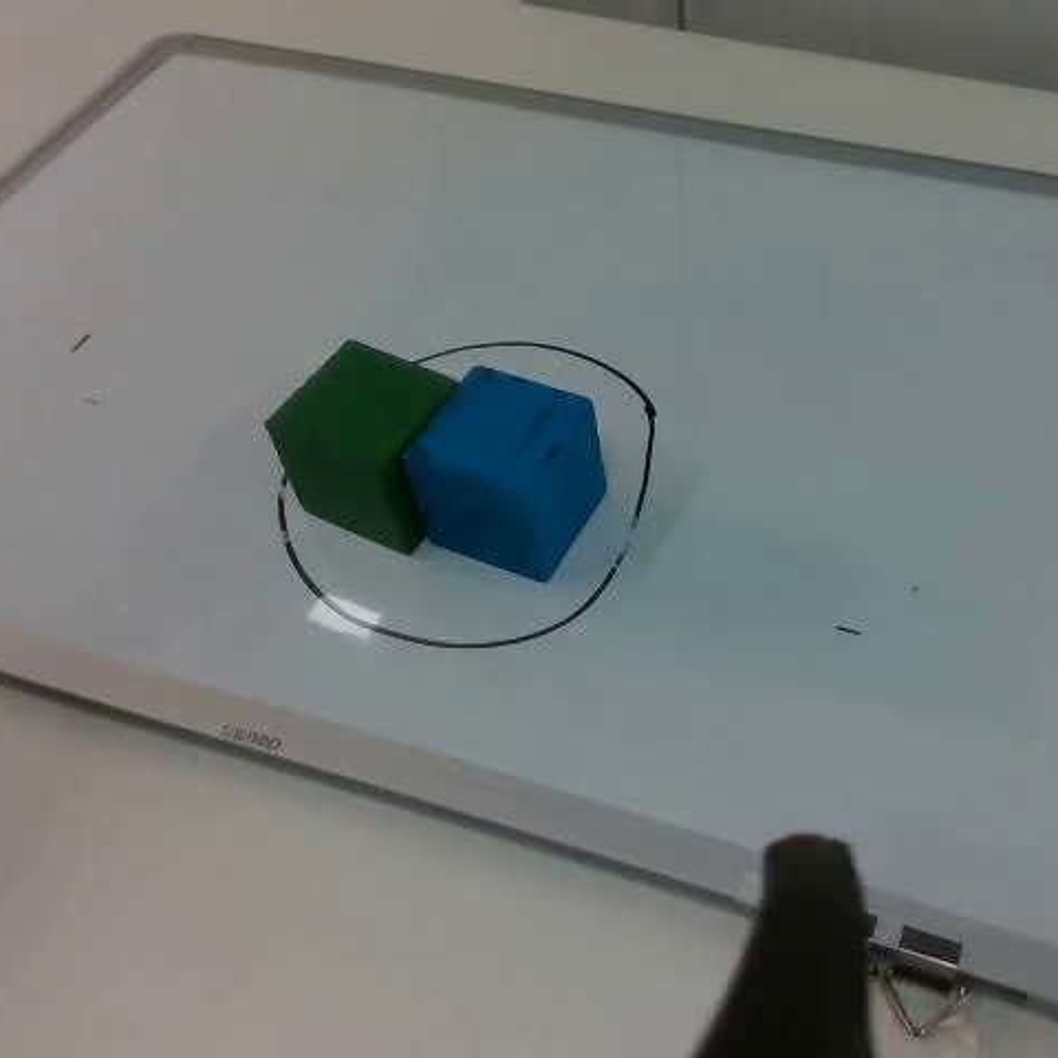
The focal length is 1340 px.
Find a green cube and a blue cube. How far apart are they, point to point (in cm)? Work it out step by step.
Green cube: at (342, 430), depth ≈ 47.6 cm
Blue cube: at (503, 463), depth ≈ 46.0 cm
Gap across the image ≈ 6.0 cm
Depth gap = 47.6 - 46.0 = 1.6 cm
Total distance = √(gap across the image² + depth gap²) = √(6.0² + 1.6²) = 6.2 cm
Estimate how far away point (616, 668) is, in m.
0.468
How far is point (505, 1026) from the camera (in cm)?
39.4
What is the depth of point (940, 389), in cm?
54.9
